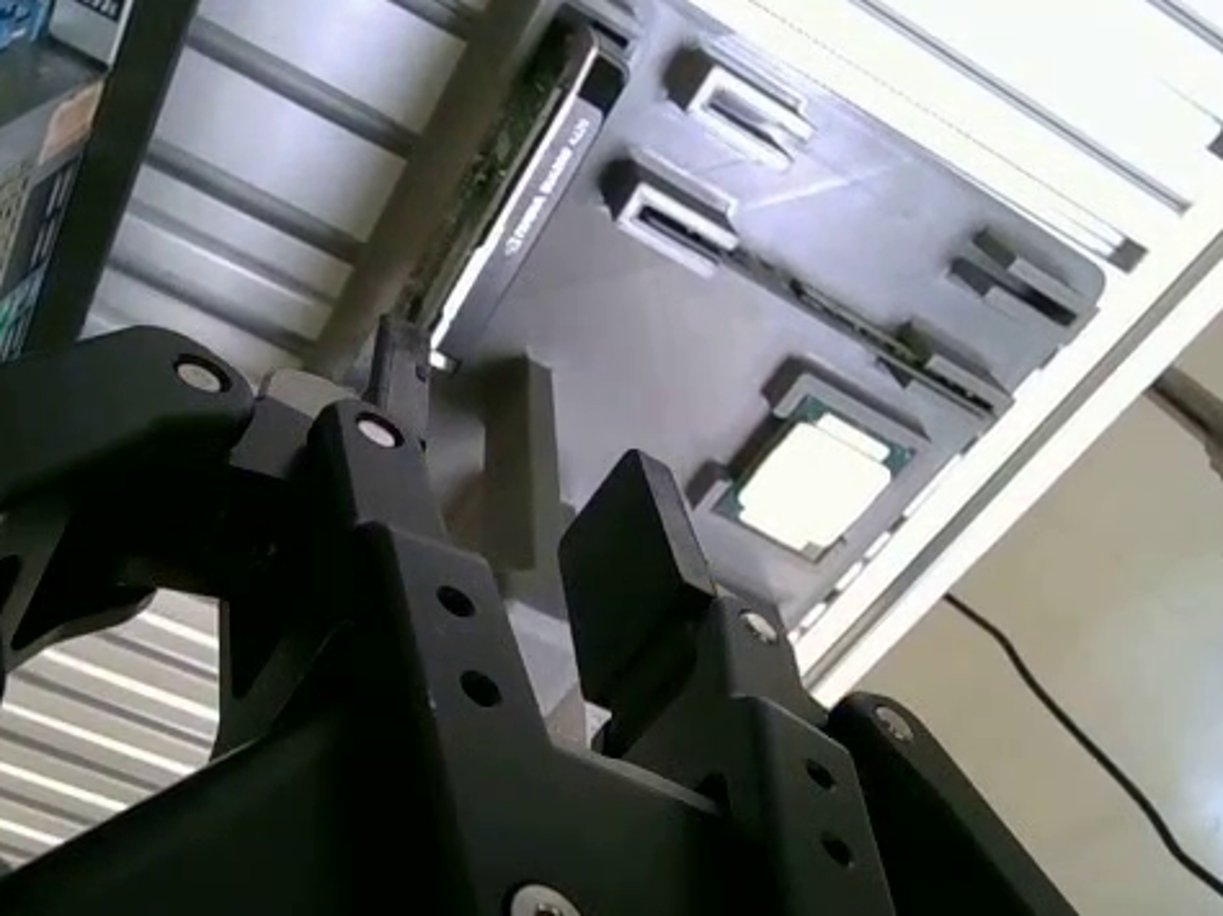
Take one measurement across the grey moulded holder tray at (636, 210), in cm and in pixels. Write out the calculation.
Actual size ≈ 21.3 cm
Edges: (409, 168), (935, 476)
Size in the image = √((935 − 409)² + (476 − 168)²) = 610 px
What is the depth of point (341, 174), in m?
0.32
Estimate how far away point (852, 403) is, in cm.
33.8
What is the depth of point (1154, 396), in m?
0.55
